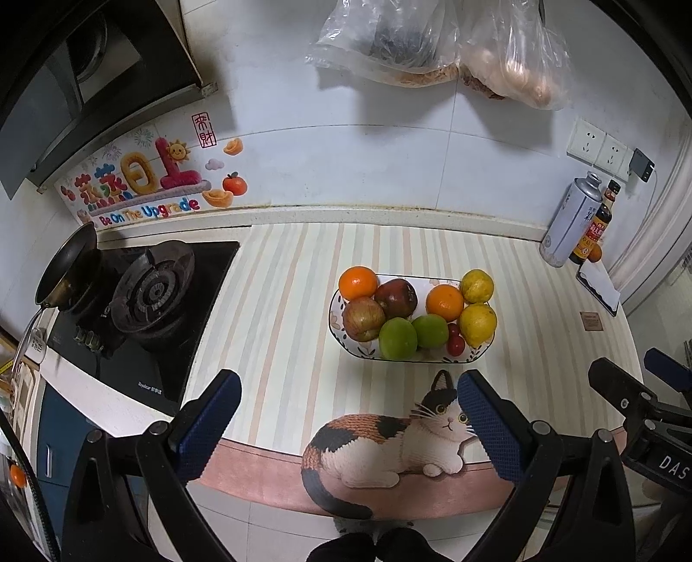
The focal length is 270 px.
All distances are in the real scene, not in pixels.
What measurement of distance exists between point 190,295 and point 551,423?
72.7 centimetres

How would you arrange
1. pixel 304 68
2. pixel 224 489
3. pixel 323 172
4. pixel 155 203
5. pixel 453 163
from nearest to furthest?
1. pixel 224 489
2. pixel 304 68
3. pixel 453 163
4. pixel 323 172
5. pixel 155 203

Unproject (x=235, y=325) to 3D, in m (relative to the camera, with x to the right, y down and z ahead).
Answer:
(-0.203, 0.057, 0.449)

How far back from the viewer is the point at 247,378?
0.39m

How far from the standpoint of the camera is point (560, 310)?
1.398 feet

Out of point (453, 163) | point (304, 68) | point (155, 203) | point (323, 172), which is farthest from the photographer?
point (155, 203)

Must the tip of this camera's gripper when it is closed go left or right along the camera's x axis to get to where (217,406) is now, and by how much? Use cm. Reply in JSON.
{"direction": "left", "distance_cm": 5.0}

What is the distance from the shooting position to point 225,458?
314 mm

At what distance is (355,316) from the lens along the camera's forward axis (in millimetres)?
370

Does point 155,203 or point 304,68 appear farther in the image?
point 155,203

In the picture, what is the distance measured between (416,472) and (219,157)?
0.67m

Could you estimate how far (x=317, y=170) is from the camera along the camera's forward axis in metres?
0.49

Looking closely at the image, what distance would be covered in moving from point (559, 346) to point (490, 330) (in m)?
0.20

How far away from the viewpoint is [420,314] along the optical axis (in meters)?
0.44

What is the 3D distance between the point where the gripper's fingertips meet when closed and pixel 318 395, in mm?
275

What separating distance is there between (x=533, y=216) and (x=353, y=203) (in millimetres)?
430

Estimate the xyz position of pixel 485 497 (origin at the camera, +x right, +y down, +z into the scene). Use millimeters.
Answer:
(200, 297, 262)

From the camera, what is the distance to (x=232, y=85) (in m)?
0.33

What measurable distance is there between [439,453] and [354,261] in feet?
1.23

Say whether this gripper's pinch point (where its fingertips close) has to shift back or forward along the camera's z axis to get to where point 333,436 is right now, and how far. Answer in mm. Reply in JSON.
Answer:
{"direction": "forward", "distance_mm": 208}

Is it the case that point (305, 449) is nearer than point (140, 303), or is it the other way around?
point (305, 449)

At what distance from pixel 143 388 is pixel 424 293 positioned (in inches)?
21.99

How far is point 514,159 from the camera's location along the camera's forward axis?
1.298 ft

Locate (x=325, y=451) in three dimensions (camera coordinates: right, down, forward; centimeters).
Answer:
(-3.2, 22.2, 32.6)

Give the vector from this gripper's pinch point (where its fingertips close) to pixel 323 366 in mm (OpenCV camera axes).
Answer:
(-37, 78, 270)

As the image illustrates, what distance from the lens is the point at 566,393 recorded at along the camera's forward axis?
331 millimetres
